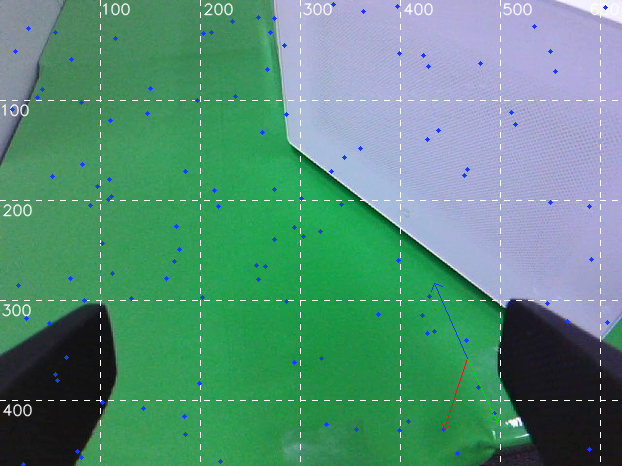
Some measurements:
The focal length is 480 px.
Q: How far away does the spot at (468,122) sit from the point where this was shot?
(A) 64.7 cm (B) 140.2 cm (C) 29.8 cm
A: C
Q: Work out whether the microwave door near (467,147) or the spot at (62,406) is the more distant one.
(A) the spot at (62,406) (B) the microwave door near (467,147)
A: B
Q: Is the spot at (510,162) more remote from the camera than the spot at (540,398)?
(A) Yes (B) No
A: A
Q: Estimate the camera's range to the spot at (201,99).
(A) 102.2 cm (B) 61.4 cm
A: B
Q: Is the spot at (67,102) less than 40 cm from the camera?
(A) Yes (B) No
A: B
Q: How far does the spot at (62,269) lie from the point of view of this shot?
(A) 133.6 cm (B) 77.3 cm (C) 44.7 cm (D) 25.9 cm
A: C
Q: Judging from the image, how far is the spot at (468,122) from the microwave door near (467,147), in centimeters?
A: 1.8 cm
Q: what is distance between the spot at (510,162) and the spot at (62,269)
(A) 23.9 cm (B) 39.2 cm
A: B
